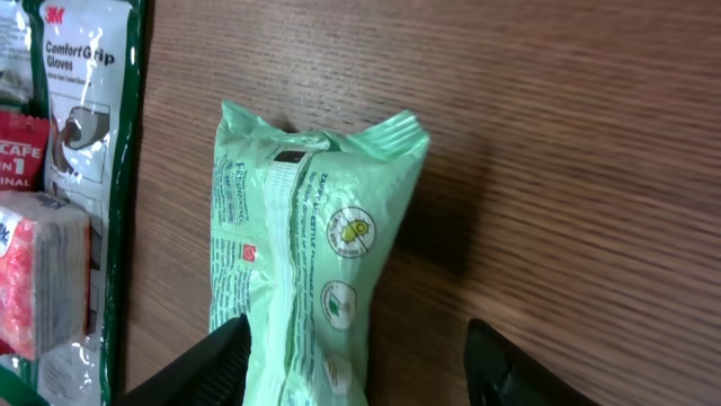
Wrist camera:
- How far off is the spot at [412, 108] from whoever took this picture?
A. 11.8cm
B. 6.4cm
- A.
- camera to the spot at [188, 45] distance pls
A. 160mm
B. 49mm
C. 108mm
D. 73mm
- A.
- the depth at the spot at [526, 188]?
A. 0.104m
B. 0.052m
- A.
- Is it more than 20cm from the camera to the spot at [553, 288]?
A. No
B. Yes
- A.
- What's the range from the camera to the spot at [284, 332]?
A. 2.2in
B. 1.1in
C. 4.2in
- C.
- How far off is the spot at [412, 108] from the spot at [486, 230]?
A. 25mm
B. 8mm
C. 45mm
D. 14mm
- C.
